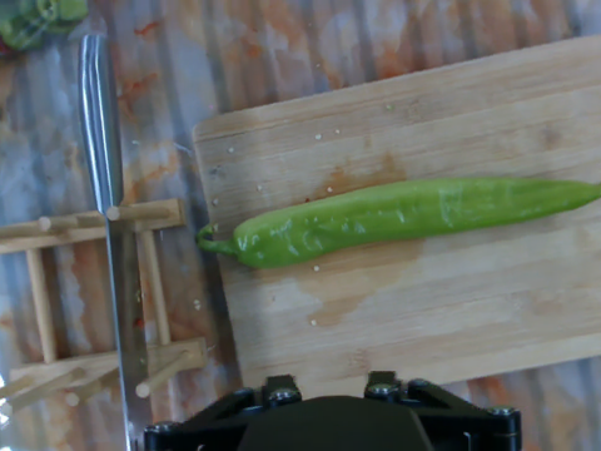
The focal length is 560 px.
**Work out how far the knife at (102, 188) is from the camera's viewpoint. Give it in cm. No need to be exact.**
37 cm

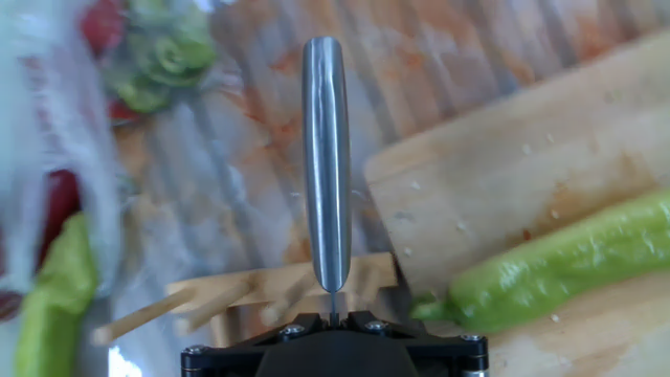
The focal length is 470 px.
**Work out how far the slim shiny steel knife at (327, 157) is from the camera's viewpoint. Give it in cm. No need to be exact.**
15 cm

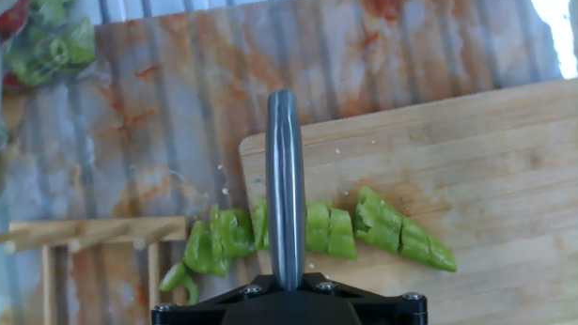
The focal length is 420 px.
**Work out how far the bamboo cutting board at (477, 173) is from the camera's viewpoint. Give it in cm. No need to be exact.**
39 cm

